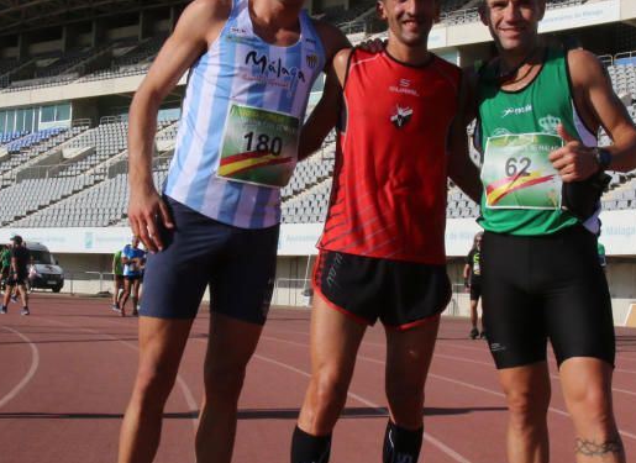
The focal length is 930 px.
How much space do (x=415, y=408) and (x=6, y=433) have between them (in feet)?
10.6

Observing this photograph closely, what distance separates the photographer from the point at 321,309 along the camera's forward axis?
3.04 meters

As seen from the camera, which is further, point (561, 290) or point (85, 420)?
point (85, 420)

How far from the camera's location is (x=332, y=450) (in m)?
5.48

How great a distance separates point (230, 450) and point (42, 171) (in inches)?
1768

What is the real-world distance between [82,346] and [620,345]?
8.78 meters

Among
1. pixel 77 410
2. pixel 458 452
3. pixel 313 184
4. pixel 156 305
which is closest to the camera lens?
pixel 156 305

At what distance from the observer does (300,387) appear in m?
8.63

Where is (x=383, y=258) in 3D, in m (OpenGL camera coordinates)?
(0.21, -0.09, -3.00)

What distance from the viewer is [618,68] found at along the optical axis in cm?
3462

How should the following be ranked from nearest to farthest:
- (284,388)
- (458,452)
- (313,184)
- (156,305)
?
(156,305)
(458,452)
(284,388)
(313,184)

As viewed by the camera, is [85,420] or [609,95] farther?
[85,420]

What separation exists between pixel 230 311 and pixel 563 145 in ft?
4.01

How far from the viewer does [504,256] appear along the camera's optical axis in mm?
3177

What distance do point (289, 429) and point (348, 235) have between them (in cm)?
337

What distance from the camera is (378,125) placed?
304 centimetres

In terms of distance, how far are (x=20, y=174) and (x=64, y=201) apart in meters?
6.88

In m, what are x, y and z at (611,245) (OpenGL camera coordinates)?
(6.61, -0.30, -21.49)

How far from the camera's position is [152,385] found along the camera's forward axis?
3019 millimetres

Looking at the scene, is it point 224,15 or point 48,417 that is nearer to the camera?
point 224,15

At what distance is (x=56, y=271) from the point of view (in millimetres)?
34803

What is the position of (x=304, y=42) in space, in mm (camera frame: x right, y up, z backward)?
(-47, 646, -3171)

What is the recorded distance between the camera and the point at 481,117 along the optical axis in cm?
329
